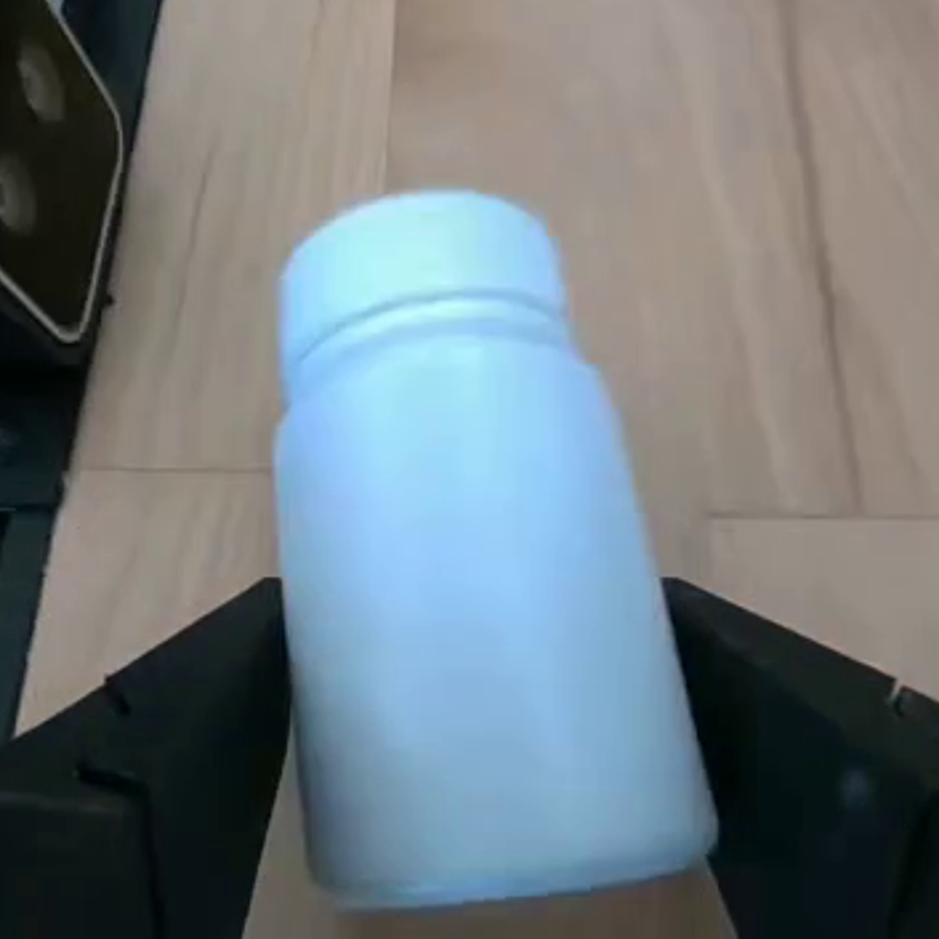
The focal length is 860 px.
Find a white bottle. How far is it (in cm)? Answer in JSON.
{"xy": [504, 780], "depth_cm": 7.5}
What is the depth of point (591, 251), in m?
0.133
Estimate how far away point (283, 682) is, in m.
0.093
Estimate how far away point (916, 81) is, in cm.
14.1
